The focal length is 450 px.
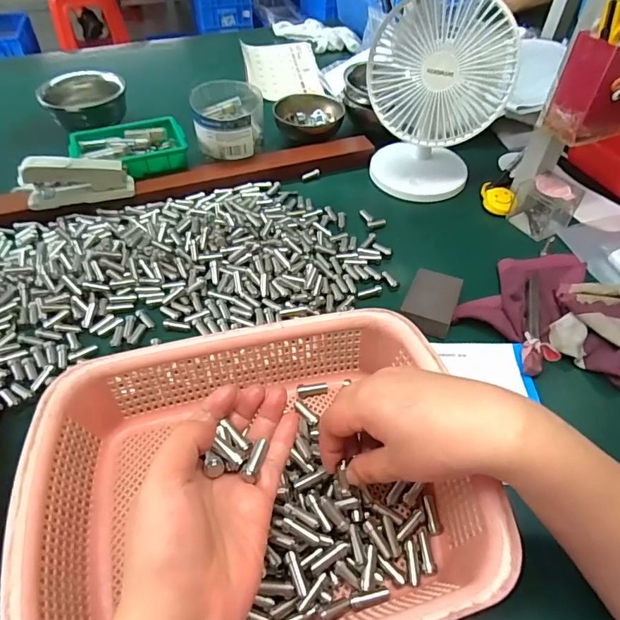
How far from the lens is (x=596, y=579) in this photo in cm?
27.2

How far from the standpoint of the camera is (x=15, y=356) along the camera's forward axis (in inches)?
16.80

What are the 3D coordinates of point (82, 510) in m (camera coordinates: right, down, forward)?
(-0.163, 0.143, 0.324)

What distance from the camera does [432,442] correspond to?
24.8 centimetres

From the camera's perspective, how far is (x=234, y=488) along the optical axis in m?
0.254

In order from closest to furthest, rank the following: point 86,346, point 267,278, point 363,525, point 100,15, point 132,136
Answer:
point 363,525 → point 86,346 → point 267,278 → point 132,136 → point 100,15

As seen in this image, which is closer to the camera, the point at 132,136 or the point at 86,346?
the point at 86,346

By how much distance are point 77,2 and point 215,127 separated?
196.9 cm

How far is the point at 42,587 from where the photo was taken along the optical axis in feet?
0.864

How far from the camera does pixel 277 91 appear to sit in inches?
31.47

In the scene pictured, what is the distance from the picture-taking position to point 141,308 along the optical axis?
0.470 meters

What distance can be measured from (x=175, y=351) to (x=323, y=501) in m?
0.155

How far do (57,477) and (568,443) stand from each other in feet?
1.033

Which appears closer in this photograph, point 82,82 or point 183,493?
point 183,493

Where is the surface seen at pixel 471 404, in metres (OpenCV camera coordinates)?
(0.088, 0.051, 0.246)

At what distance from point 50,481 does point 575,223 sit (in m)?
0.623

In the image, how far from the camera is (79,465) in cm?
33.2

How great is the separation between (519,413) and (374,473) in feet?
0.318

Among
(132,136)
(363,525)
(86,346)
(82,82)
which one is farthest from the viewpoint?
(82,82)

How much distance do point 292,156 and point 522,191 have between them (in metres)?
0.317

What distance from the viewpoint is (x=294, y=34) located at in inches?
37.30

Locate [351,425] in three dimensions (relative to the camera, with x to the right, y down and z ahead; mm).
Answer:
(26, 73, 284)
